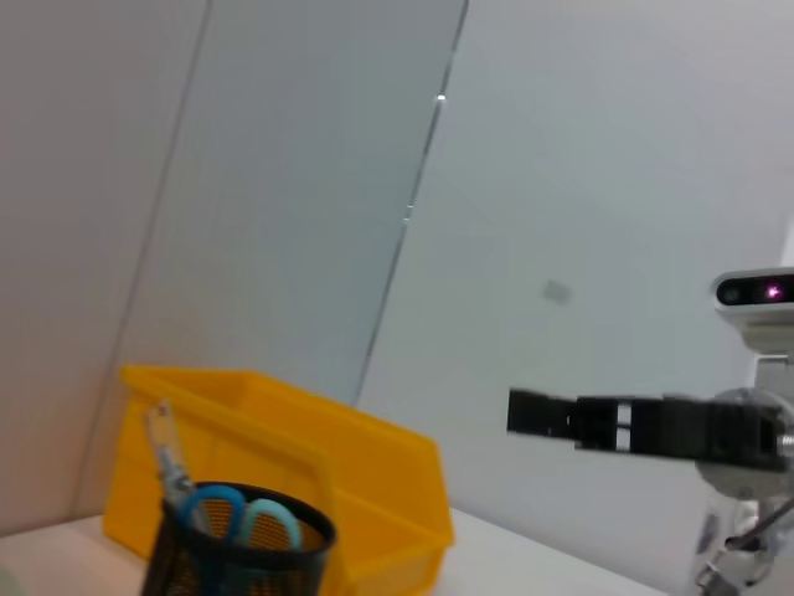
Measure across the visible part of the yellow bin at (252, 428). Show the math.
Real size ≈ 23.8 cm
Opposite edges: (118, 447), (450, 519)
Size in the image = sqrt((450 - 118)^2 + (519 - 447)^2) = 340 px
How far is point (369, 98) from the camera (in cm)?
77.2
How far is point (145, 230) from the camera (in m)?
0.546
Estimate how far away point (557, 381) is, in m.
0.838
